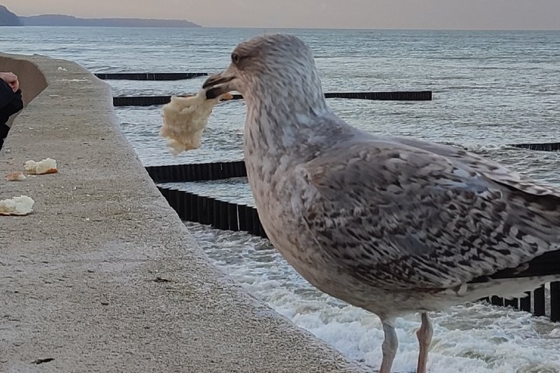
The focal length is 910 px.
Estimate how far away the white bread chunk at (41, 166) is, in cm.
684.0
